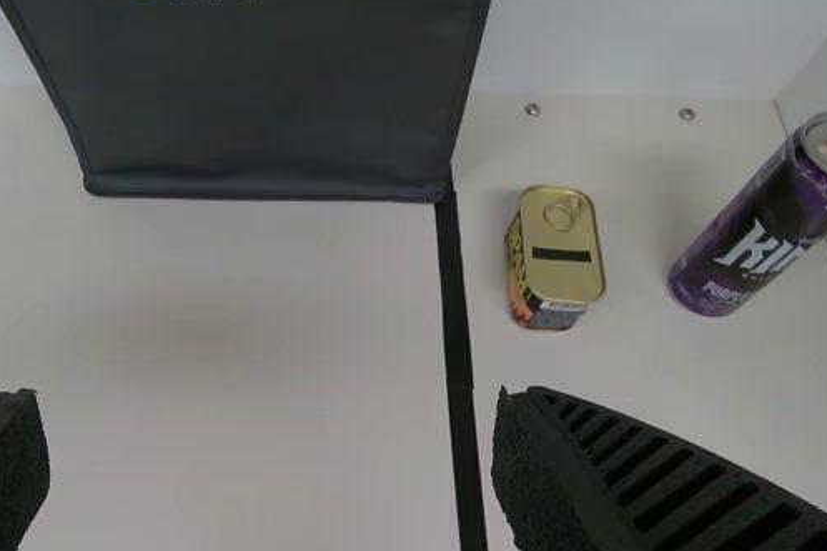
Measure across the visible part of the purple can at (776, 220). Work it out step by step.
Physical size ≈ 5.6 cm
Edge pixels: (742, 188), (808, 249)
Size in pixels = √((808 − 742)² + (249 − 188)²) = 90 px
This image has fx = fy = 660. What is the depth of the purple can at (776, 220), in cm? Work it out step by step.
Distance from the camera = focal length × physical size ÷ size in pixels = 660 × 5.6 ÷ 90 = 41.1 cm
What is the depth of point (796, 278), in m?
0.522
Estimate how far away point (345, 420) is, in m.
0.463
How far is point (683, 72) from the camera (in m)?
0.585
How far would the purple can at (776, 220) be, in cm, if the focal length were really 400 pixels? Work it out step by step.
Distance from the camera = focal length × physical size ÷ size in pixels = 400 × 5.6 ÷ 90 = 24.9 cm
